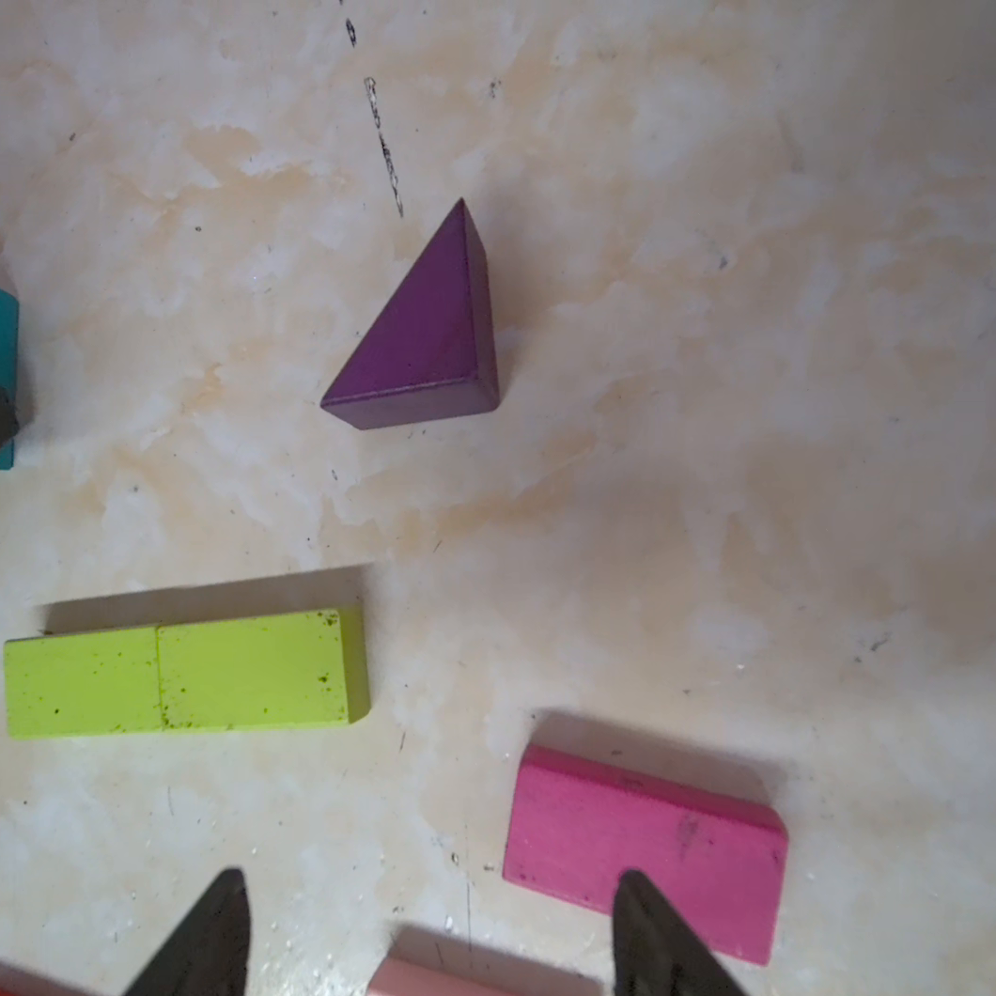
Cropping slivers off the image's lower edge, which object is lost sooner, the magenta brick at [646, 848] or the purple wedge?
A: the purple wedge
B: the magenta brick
B

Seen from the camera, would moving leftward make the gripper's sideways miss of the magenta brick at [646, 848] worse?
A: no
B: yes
B

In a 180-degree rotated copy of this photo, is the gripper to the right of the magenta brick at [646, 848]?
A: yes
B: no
A

